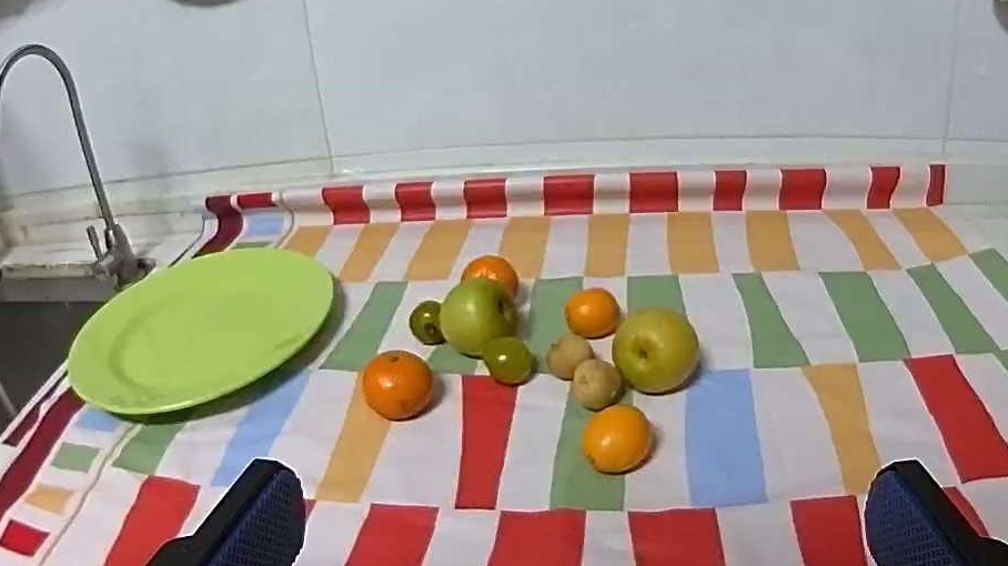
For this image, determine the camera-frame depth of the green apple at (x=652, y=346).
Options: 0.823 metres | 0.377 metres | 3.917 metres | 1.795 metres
0.377 metres
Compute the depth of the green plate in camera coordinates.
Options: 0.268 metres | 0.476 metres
0.476 metres
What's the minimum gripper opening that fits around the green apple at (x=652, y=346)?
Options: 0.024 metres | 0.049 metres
0.049 metres
